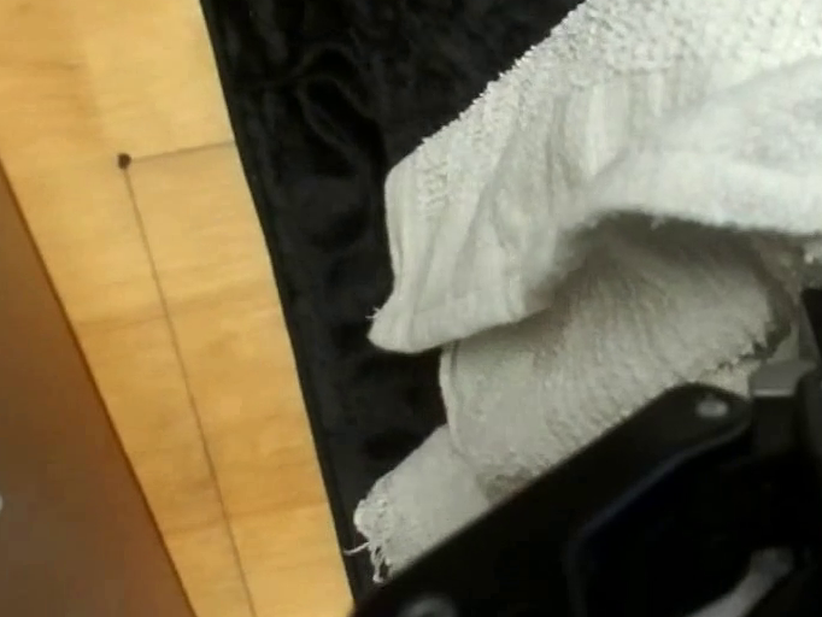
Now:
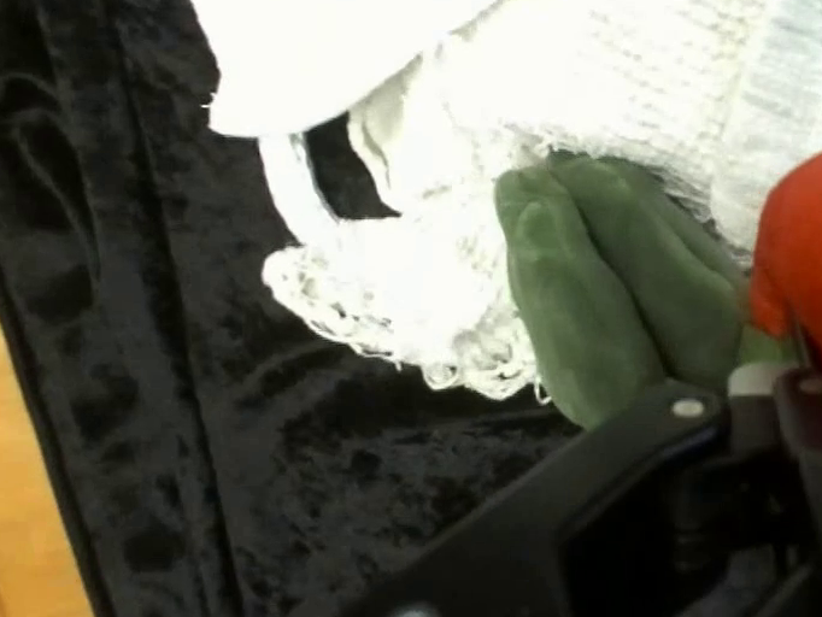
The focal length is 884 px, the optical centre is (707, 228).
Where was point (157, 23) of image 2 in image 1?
[448, 22]
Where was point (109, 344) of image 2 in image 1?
[372, 273]
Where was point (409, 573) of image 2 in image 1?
on the gripper
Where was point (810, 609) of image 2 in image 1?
on the gripper
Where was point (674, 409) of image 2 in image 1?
on the gripper
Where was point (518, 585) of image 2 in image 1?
on the gripper
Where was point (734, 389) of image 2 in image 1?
on the gripper
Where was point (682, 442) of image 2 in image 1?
on the gripper
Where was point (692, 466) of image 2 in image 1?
on the gripper
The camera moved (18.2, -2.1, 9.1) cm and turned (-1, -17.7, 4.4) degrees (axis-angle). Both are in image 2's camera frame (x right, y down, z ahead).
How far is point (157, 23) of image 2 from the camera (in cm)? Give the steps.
Same point in image 1: (448, 22)
Lens distortion: small
With the camera's turn undone = (448, 22) rotated by (1, 17.7, -4.4) degrees = (713, 24)
Shift in x = 713 - 157 = 556 px
Pixels from centre = 713 - 707 = 6 px
Depth = (focal length · move right - pixels from centre · move ahead) / shift = (884 · 18.2 - 6 · 9.1) / 556 = (16088.8 - 54.6) / 556 = 16034.2 / 556 = 28.8 cm
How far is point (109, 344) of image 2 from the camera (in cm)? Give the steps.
Same point in image 1: (372, 273)
Lens distortion: small
With the camera's turn undone = (372, 273) rotated by (1, 17.7, -4.4) degrees = (663, 269)
Shift in x = 663 - 109 = 554 px
Pixels from centre = 663 - 707 = -44 px
Depth = (focal length · move right - pixels from centre · move ahead) / shift = (884 · 18.2 - (-44) · 9.1) / 554 = (16088.8 - (-400.4)) / 554 = 16489.2 / 554 = 29.8 cm
